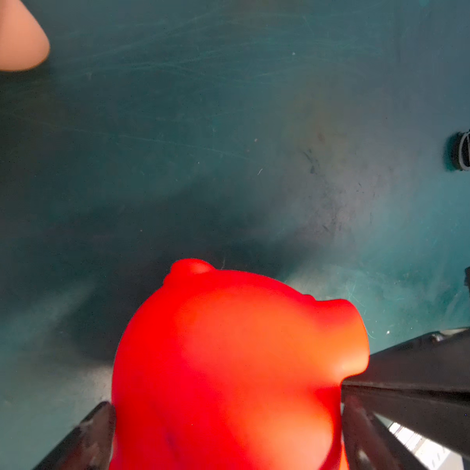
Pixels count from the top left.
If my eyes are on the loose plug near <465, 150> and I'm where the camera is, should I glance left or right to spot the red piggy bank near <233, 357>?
Left.
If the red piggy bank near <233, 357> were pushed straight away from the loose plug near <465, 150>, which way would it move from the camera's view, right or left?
Left.
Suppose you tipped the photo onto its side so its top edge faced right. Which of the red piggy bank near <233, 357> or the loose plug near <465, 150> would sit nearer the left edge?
The red piggy bank.
